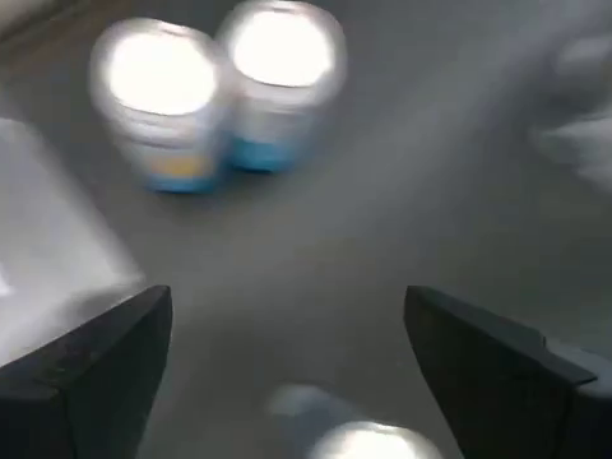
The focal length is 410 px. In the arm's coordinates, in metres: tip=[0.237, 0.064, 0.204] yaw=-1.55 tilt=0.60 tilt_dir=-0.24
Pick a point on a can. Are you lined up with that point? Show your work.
Can: pixel (281, 38)
Going straight down, the gripper lands at: (223, 321)
Offset right in the picture ≈ 0.017 m
Offset up in the picture ≈ 0.151 m
Picture right, in the arm's axes = (cos(yaw), sin(yaw)) = (cos(-1.55), sin(-1.55)) = (0.021, -1.000)
Picture up, in the arm's axes = (-sin(yaw), cos(yaw)) = (1.000, 0.021)
Move = offset right × picture right + offset up × picture up = 0.017 × (0.021, -1.000) + 0.151 × (1.000, 0.021) = (0.151, -0.014) m
Goal = tip + move = (0.237, 0.064) + (0.151, -0.014) = (0.388, 0.050) m
Distance to move = √(0.151² + (-0.014)²) = 0.152 m
Lined up (within 0.02 m)? 0.152 ≥ 0.02, so no
